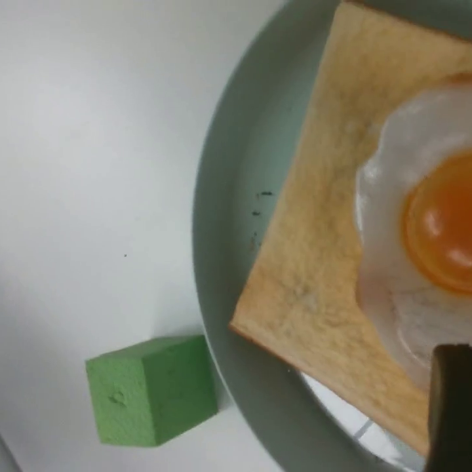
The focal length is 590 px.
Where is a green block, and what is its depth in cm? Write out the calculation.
Location: (151, 379)
Endpoints: (92, 403), (212, 382)
Apparent size = √((212 − 92)² + (403 − 382)²) = 122 px
Physical size ≈ 4.8 cm
Distance from the camera = focal length × physical size ÷ apparent size = 590 × 4.8 ÷ 122 = 23.2 cm
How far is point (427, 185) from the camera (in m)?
0.163
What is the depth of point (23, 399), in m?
0.333
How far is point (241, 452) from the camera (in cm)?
25.1
